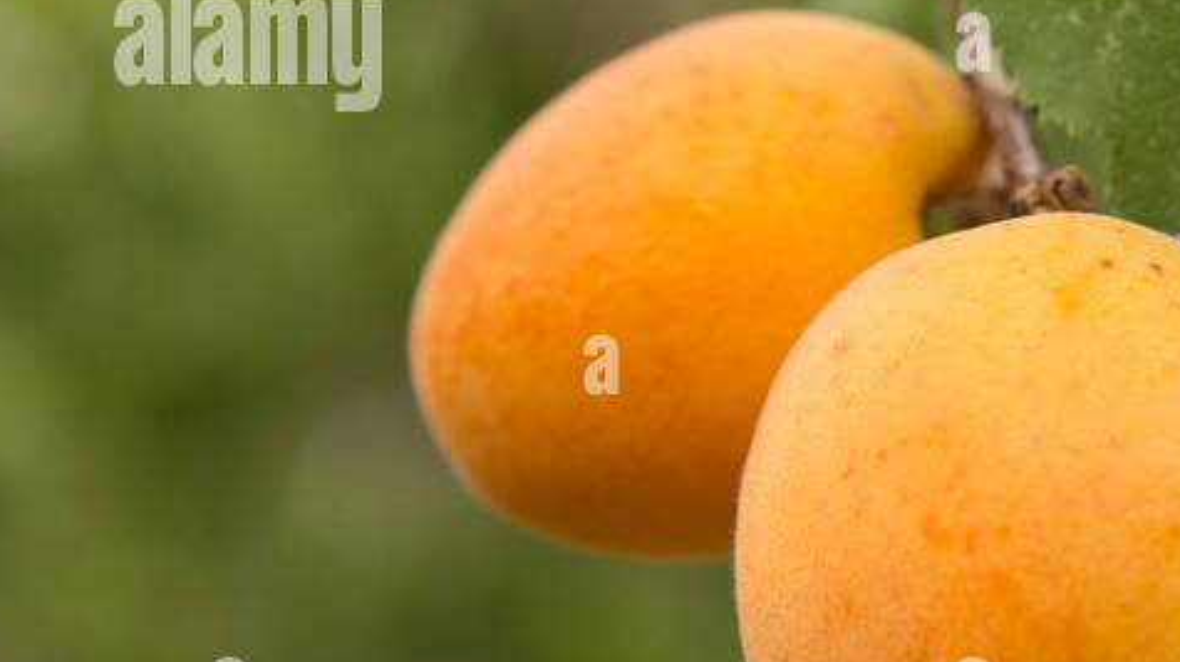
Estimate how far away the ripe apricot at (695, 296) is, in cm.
70.1
